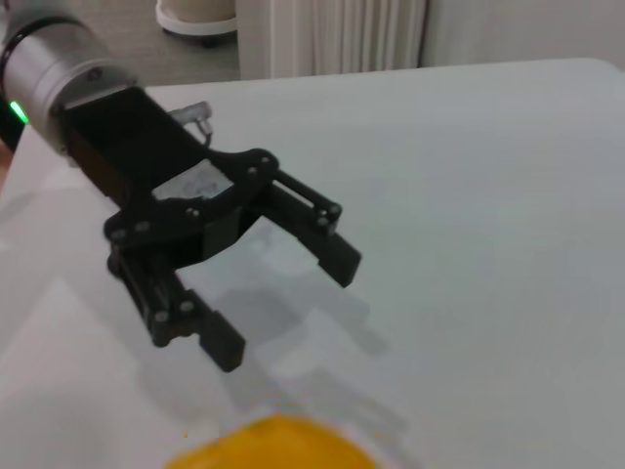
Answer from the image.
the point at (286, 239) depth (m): 0.43
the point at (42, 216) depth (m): 0.45
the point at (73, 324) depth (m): 0.38
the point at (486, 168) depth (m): 0.50
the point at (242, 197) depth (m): 0.26
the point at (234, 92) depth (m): 0.59
